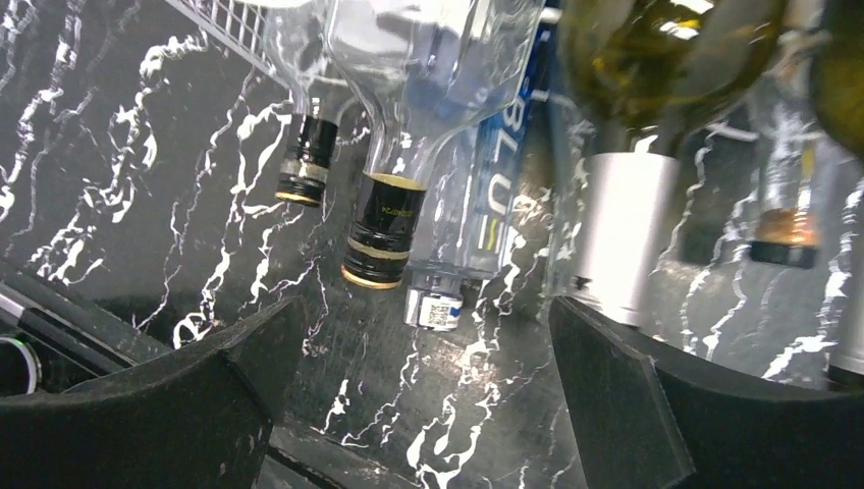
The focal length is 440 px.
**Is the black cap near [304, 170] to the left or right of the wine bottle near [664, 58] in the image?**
Left.

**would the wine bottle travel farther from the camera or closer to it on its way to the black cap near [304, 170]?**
Farther.

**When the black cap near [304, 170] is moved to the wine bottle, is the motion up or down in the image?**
Up.

